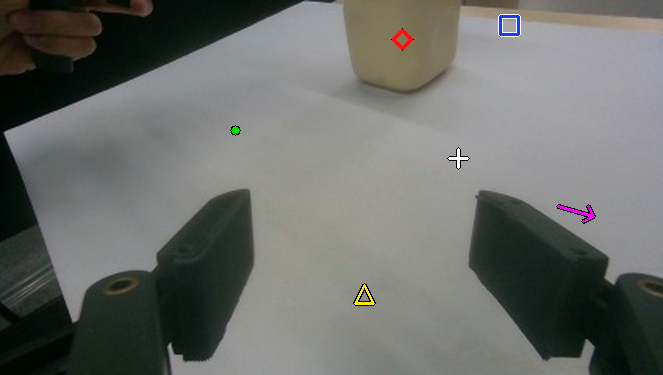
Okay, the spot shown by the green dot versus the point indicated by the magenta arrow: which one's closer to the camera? The point indicated by the magenta arrow.
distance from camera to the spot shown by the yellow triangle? 17.6 centimetres.
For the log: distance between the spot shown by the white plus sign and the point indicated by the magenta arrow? 8.5 centimetres.
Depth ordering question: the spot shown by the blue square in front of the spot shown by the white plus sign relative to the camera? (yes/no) No.
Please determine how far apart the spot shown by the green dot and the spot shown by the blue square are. 33.5 centimetres.
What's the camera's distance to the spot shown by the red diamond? 27.9 centimetres.
